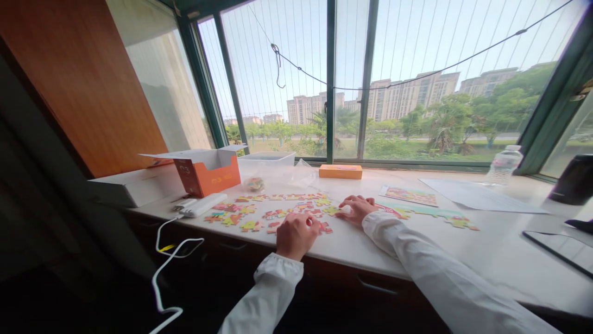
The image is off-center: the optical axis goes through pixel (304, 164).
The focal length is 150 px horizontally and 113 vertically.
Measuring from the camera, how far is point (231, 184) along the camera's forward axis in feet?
2.44

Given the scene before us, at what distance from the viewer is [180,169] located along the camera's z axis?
601 millimetres

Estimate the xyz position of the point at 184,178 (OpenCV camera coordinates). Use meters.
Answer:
(-0.510, 0.080, 0.624)

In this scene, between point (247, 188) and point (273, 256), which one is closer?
point (273, 256)

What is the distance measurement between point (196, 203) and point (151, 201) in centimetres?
24.4

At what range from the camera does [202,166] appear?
1.909 feet

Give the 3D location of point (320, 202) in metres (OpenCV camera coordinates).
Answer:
(0.060, 0.186, 0.542)

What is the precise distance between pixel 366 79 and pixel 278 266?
42.87 inches

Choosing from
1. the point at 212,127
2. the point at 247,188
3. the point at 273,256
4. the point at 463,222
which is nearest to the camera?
the point at 273,256

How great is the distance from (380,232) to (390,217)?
50mm

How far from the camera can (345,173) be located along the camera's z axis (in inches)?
30.29

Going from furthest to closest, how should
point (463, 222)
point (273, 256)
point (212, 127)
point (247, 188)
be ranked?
point (212, 127)
point (247, 188)
point (463, 222)
point (273, 256)

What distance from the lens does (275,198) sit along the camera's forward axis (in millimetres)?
593

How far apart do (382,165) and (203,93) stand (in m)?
1.42

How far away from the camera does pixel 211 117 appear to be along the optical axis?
1.14 m

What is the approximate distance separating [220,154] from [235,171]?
0.14 meters

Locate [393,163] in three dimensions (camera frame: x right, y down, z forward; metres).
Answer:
(0.581, -0.010, 0.947)

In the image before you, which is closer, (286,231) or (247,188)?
(286,231)

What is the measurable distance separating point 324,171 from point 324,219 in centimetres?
40.3

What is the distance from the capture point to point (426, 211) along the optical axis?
0.46 m

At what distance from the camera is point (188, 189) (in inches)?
25.46

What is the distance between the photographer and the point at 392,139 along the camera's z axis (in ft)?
17.62
